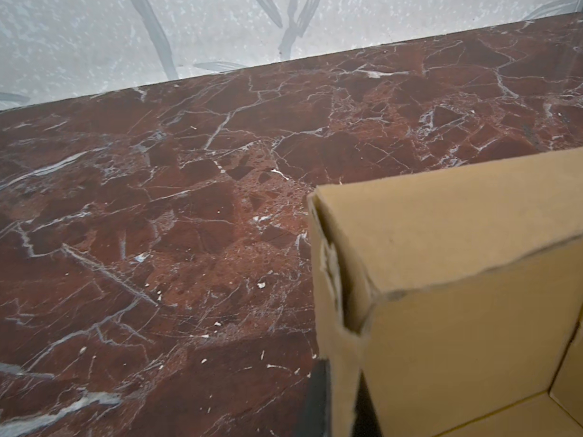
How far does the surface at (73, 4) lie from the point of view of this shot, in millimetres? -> 527 millimetres.
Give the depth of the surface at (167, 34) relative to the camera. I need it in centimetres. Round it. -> 56 centimetres.
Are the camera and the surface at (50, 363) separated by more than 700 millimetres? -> No.
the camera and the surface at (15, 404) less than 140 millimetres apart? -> No.
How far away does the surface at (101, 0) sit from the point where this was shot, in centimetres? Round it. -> 53 centimetres.
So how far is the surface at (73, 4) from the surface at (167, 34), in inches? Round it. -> 5 inches.
